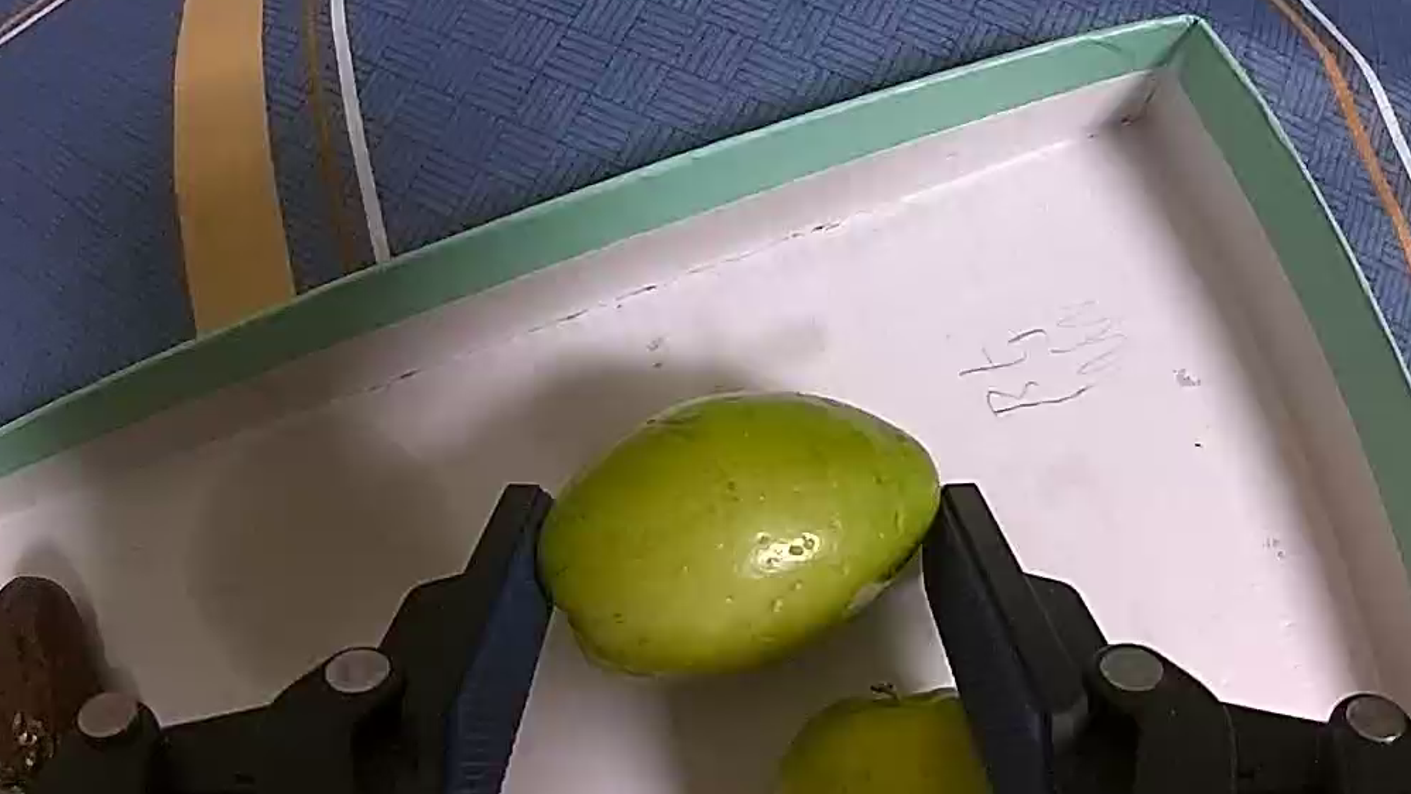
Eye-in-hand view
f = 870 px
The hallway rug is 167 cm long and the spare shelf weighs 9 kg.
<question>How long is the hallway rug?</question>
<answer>The hallway rug is 167 cm long.</answer>
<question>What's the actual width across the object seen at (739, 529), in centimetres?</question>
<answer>3.3 cm</answer>
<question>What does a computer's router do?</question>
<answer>A router passes data between networks, such as a home network and the internet.</answer>
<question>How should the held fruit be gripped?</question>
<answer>Gently but firmly, without bruising it.</answer>
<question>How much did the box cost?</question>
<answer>I can't tell the box's price from the photo.</answer>
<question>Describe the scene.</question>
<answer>A black gripper holds a smooth, oval green fruit above a shallow box with a white inside and green rim. Part of another green fruit shows at the bottom, and a dark brown object is at the left edge. The box sits on a blue patterned fabric with tan, white and brown stripes.</answer>
